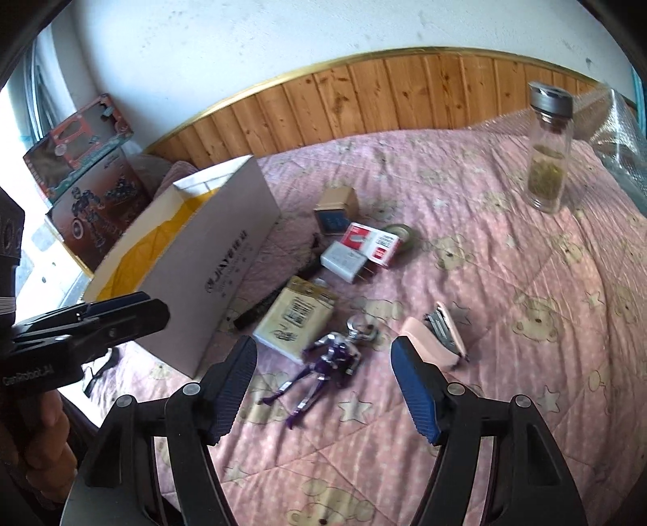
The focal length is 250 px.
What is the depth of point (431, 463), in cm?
13.2
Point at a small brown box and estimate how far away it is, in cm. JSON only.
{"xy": [338, 207], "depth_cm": 30.6}
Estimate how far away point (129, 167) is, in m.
0.730
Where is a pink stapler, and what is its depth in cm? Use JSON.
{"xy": [434, 336], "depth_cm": 19.8}
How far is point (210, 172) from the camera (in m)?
0.382
